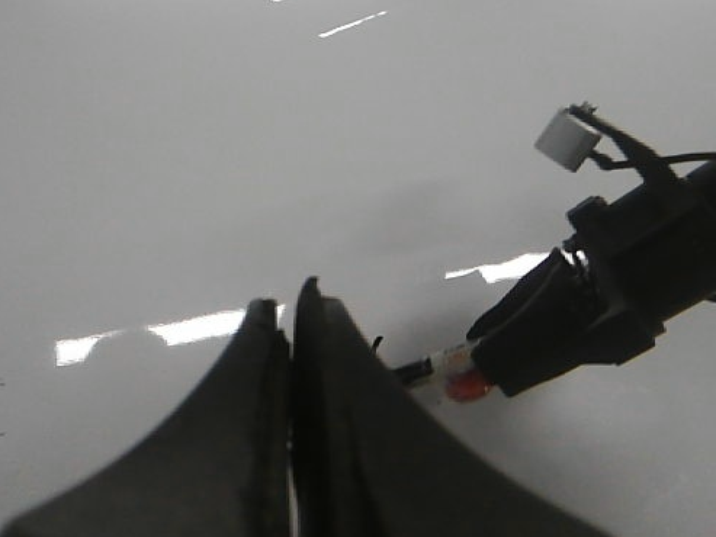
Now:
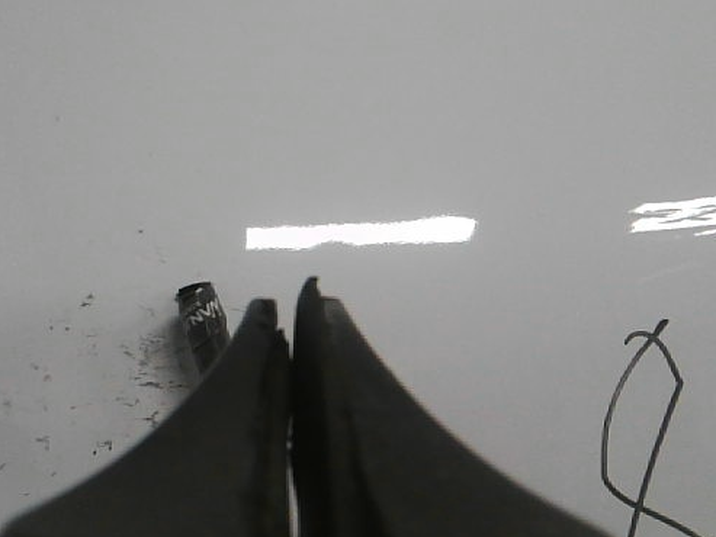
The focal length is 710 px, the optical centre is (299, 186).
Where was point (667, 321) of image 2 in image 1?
[383, 342]
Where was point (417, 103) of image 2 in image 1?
[155, 174]
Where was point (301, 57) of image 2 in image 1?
[42, 138]
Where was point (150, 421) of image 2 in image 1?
out of view
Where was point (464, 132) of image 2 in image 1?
[199, 197]
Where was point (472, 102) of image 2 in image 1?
[205, 170]
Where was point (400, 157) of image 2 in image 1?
[142, 222]
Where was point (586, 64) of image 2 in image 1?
[297, 134]
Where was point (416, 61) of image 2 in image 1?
[151, 138]
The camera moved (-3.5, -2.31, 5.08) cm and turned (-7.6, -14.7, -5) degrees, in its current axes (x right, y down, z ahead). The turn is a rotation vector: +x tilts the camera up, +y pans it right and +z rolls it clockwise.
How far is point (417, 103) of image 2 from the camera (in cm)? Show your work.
In image 1: (155, 174)
Lens distortion: small
With the camera's turn undone = (155, 174) rotated by (7.6, 14.7, 5) degrees = (344, 75)
Parallax in x = 344 - 417 = -73 px
Pixels from centre = 344 - 299 = 45 px
Depth = (focal length * move right - pixels from centre * move ahead) / parallax = (710 * (-3.5) - 45 * 5.08) / (-73) = (-2485 - 228.6) / (-73) = -2713.6 / (-73) = 37.2 cm
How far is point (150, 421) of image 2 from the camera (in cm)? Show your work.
In image 1: out of view, so can't triangulate
Estimated depth ≈ 34.5 cm
